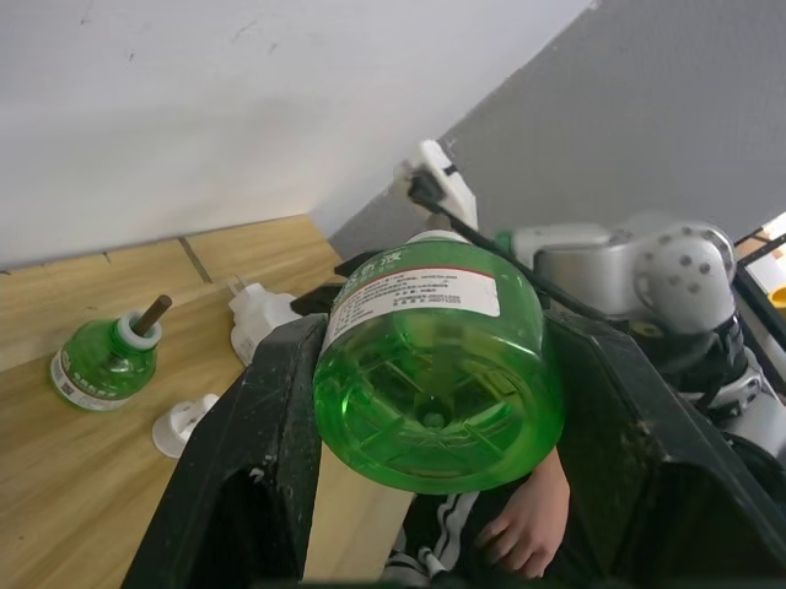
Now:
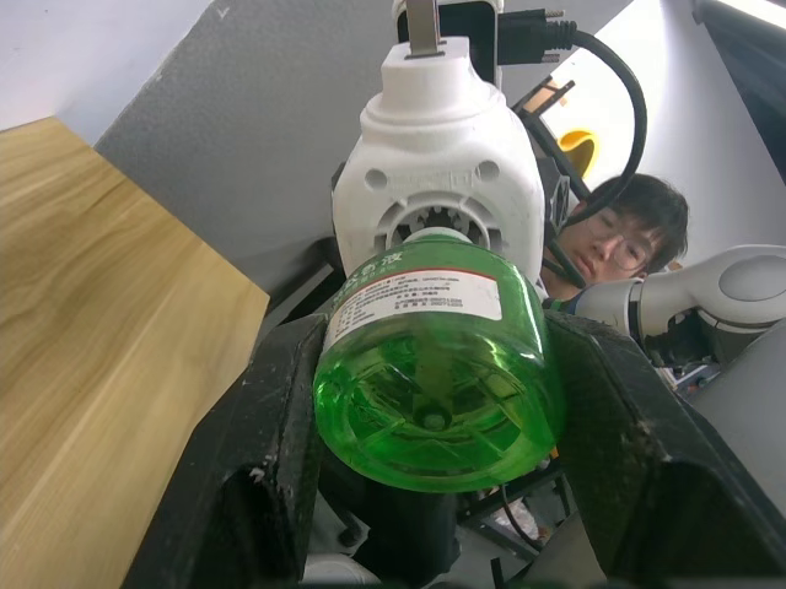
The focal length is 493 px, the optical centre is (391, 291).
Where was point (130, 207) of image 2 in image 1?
hidden
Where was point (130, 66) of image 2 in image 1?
[369, 181]
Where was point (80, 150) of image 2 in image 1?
[319, 242]
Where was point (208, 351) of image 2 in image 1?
hidden
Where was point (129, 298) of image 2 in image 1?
hidden
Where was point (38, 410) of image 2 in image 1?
hidden
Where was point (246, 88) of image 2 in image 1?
hidden
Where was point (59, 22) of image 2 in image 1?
[340, 140]
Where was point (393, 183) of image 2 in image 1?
moved
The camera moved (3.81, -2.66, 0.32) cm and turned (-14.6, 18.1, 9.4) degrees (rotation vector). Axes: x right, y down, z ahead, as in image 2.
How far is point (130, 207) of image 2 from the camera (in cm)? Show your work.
In image 1: hidden, so can't triangulate
Estimated depth ≈ 51.8 cm
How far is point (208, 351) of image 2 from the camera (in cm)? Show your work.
In image 1: hidden, so can't triangulate
Estimated depth ≈ 45.6 cm
